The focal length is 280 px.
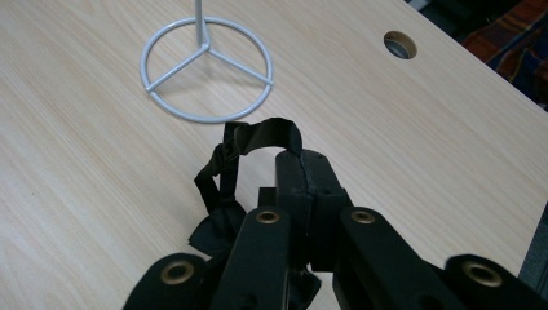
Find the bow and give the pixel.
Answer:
(216, 233)

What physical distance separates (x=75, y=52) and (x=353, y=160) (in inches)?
11.78

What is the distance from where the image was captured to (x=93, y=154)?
0.242 meters

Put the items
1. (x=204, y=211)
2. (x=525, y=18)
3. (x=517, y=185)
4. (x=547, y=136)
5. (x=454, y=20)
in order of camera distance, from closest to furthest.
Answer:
(x=204, y=211), (x=517, y=185), (x=547, y=136), (x=525, y=18), (x=454, y=20)

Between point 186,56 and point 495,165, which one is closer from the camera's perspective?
point 186,56

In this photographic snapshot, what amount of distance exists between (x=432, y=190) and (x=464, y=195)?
0.132 ft

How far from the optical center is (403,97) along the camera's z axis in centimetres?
33.9

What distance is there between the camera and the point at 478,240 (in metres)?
0.286

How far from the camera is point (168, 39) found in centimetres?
30.2

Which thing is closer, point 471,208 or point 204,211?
point 204,211

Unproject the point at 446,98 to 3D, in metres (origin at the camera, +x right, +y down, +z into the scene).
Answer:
(0.220, -0.072, 0.352)

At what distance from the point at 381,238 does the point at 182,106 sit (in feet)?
0.820

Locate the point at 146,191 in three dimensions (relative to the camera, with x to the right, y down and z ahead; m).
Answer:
(-0.108, 0.031, 0.239)

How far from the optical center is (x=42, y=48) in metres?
0.270

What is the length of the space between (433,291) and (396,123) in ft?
0.988

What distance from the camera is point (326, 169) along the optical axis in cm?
9.6

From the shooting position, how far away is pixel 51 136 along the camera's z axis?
0.789ft

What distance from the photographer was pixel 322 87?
0.319 meters
